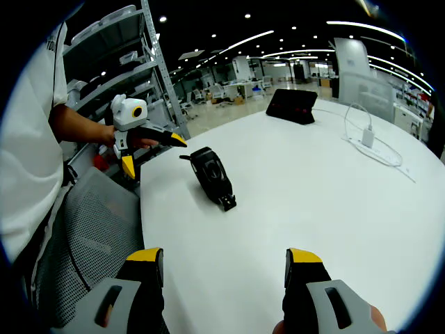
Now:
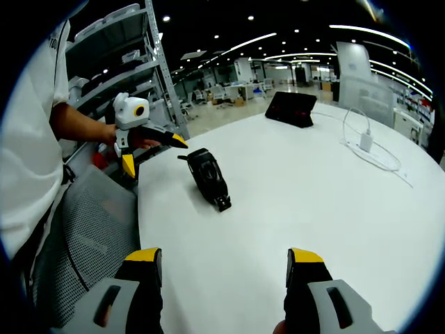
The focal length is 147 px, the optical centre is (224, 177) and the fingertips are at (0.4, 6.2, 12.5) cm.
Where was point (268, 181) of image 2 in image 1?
[271, 179]
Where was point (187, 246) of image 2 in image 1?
[192, 246]
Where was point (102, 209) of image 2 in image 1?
[104, 211]
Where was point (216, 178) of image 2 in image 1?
[220, 177]
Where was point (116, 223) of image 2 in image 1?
[118, 223]
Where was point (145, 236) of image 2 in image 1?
[148, 236]
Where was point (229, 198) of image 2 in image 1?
[234, 197]
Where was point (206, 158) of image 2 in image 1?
[209, 157]
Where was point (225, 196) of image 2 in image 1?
[230, 195]
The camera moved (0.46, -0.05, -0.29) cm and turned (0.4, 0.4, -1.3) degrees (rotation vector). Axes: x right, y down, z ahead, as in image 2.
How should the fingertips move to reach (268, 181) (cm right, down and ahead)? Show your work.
Match in image 1: (271, 179)
Lens distortion: small
With the camera's turn undone = (271, 179) rotated by (-0.4, -0.4, 1.3) degrees = (270, 181)
Shift in x = 270 − 268 = 2 px, too small to triangulate
Depth by eye ≈ 27.8 cm
Right of the camera ≈ 8.5 cm
Down from the camera ≈ 0.7 cm
From the fingertips = (right, down, depth) − fingertips = (8.5, 0.7, 27.8) − (0.4, 6.2, 12.5) = (8.1, -5.5, 15.3) cm
Between the fingers? no
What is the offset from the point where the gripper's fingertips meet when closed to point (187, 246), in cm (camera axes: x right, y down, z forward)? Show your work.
Match in image 1: (192, 246)
Lens distortion: small
With the camera's turn undone = (192, 246) rotated by (-0.4, -0.4, 1.3) degrees = (189, 247)
Shift in x = 189 − 187 = 2 px, too small to triangulate
Depth by eye ≈ 20.1 cm
Right of the camera ≈ -5.6 cm
Down from the camera ≈ 10.5 cm
From the fingertips = (right, down, depth) − fingertips = (-5.6, 10.5, 20.1) − (0.4, 6.2, 12.5) = (-6.0, 4.3, 7.6) cm
Between the fingers? no
